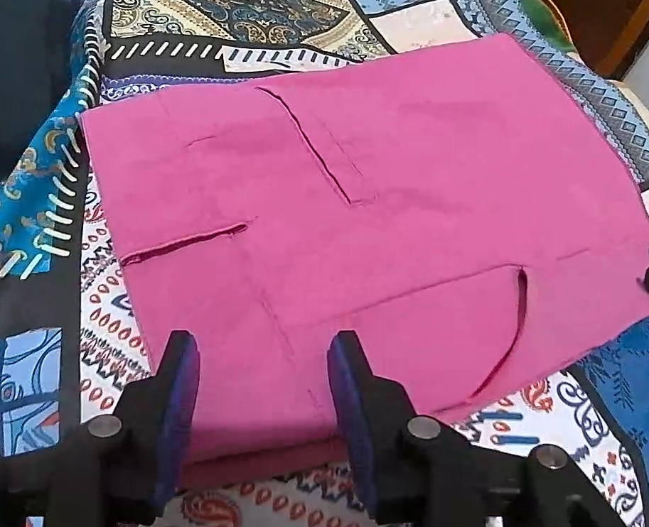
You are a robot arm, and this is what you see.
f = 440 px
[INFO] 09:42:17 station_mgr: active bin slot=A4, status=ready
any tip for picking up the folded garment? Pinch all the layers together at an edge so it doesn't unfold, and avoid grabbing the patterned cloth underneath.
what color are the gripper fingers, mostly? mostly black
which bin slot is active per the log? A4
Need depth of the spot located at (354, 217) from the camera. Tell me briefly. About 17.8 cm from the camera.
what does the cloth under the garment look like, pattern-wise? patchwork with paisley and other prints
